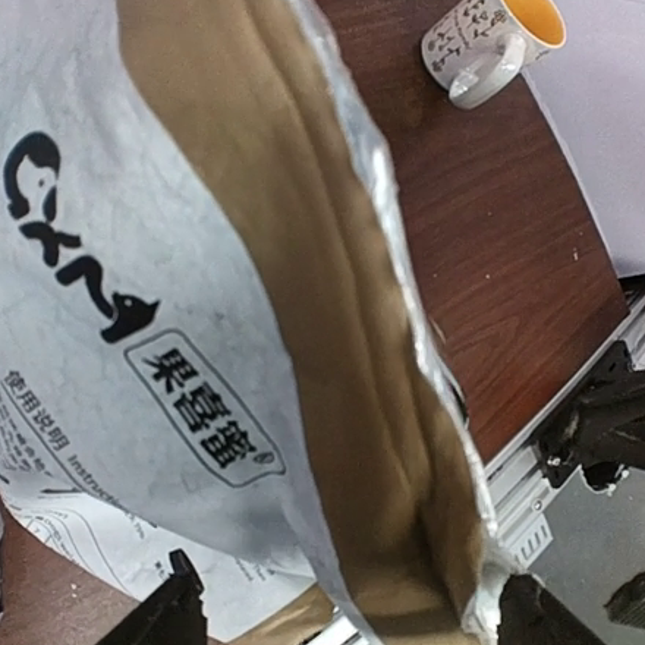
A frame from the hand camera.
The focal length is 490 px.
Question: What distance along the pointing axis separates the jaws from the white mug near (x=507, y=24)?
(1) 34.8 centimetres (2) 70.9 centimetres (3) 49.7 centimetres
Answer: (1)

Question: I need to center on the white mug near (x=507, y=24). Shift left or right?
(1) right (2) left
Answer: (1)

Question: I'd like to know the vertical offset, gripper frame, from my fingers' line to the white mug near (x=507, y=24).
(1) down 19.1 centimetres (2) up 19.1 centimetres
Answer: (2)

